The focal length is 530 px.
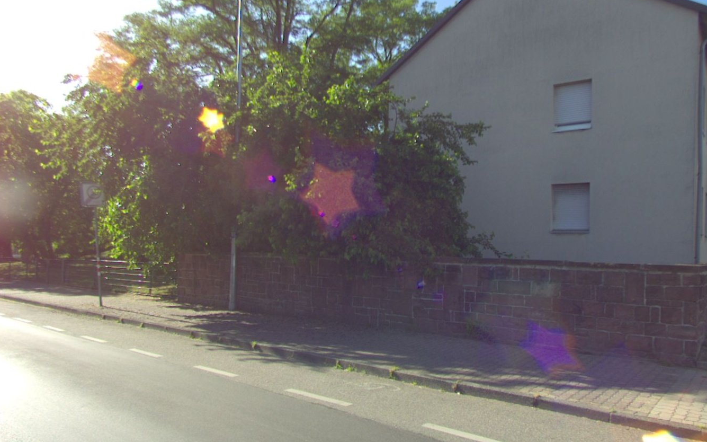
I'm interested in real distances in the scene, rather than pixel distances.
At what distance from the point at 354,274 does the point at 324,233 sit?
49.3 inches

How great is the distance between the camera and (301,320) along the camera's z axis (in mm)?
11698

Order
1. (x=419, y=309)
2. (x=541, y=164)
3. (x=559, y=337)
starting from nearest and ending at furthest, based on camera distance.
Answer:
(x=559, y=337), (x=419, y=309), (x=541, y=164)

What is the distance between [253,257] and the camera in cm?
1318

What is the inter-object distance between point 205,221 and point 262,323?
12.6 ft

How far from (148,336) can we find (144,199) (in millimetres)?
3412

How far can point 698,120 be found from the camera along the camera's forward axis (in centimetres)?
1292

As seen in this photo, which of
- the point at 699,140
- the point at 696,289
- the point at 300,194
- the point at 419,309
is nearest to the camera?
the point at 696,289

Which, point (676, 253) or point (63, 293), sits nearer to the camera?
point (676, 253)

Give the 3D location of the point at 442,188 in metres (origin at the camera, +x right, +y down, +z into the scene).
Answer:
(1.83, -0.65, 10.82)

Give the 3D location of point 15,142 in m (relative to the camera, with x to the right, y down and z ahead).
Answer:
(-18.72, -4.18, 30.21)

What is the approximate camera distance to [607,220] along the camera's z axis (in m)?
13.9

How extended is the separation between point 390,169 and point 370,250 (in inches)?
83.6

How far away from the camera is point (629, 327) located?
7297 millimetres

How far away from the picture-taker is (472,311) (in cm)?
898

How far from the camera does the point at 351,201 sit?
9.92 meters

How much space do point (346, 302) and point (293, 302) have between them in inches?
64.0

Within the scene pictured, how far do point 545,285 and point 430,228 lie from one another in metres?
3.30

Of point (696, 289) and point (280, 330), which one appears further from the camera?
point (280, 330)

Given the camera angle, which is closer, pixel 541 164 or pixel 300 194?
pixel 300 194

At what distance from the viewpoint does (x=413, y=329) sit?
32.1ft

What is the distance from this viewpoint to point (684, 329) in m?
6.86

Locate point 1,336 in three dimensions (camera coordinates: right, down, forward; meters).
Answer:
(-6.59, 2.11, 10.05)
